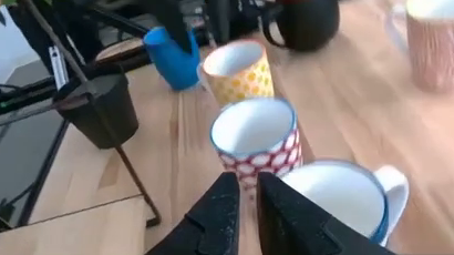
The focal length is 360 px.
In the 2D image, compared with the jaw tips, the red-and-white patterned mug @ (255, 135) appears higher.
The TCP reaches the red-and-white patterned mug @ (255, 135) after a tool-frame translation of 29 mm right, 88 mm down and 255 mm forward.
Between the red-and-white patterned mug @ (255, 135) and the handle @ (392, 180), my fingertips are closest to the handle.
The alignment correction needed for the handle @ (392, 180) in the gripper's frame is 121 mm right and 77 mm down.
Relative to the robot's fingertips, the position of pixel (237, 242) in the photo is lower.
